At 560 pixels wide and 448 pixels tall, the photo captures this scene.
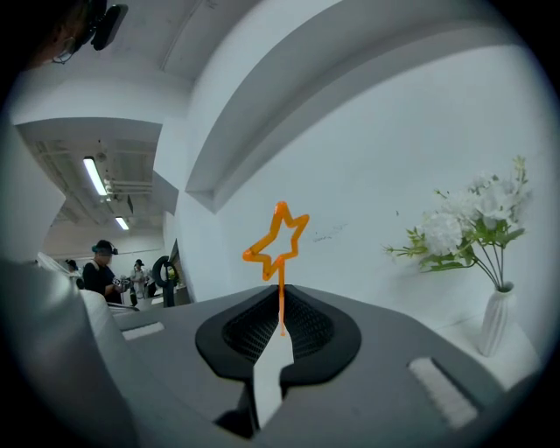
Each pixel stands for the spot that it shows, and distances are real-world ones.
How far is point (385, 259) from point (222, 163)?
2.203 ft

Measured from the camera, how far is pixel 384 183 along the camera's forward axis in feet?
0.704

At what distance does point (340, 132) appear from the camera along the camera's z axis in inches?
10.22

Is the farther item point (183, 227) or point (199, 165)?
point (183, 227)

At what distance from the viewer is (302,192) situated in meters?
0.341

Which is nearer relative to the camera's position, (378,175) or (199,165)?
(378,175)

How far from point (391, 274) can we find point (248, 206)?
477 millimetres

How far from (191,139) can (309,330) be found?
886 mm

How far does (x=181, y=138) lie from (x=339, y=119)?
3.213 feet

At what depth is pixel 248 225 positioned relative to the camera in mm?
501

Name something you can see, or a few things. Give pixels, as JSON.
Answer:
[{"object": "star stick", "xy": [277, 238]}]

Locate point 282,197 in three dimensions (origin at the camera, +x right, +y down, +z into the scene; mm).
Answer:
(2, -72, 386)

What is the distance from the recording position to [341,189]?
0.273 metres

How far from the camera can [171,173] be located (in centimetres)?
60.0

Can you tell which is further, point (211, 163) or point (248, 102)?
point (211, 163)

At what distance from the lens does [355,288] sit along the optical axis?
0.258 metres

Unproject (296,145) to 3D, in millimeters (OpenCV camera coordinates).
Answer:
(42, -215, 343)

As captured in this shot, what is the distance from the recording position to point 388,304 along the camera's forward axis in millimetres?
209
